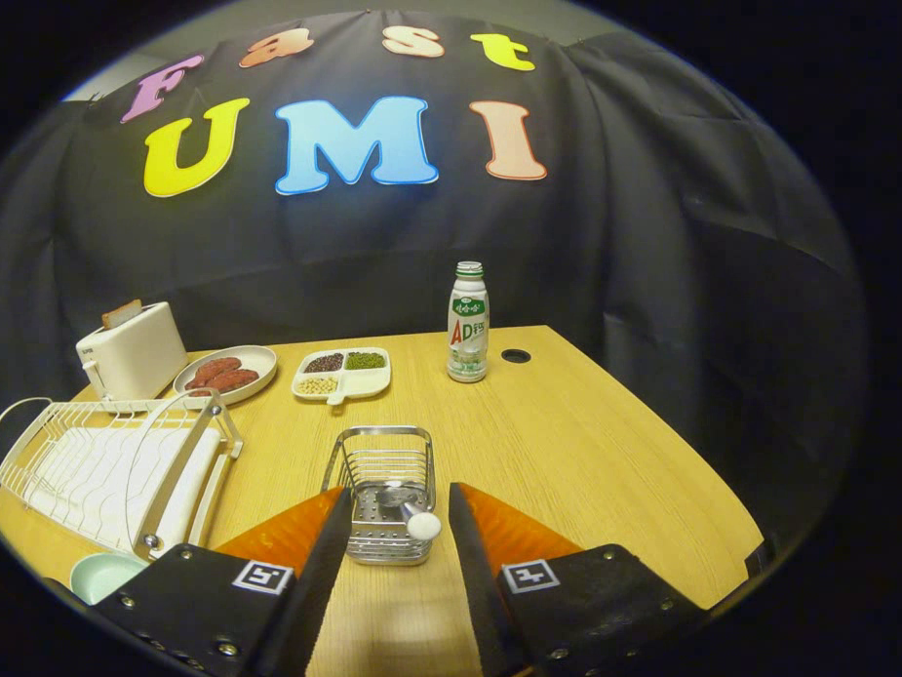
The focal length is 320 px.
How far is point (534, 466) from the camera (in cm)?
31.0
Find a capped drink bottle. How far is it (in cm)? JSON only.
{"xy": [468, 321], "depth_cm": 44.9}
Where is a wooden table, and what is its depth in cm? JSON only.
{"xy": [602, 459], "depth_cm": 29.9}
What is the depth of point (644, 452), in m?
0.294
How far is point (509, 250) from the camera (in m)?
0.678
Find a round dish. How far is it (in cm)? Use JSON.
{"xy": [227, 374], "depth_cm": 51.4}
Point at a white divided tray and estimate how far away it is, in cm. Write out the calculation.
Location: (343, 374)
Endpoints: (291, 382), (391, 371)
Apparent size = sqrt((391 - 291)**2 + (382 - 371)**2) = 101 px
Real size ~ 16.9 cm
Distance from the camera = focal length * real size / apparent size = 320 * 16.9 / 101 = 53.5 cm
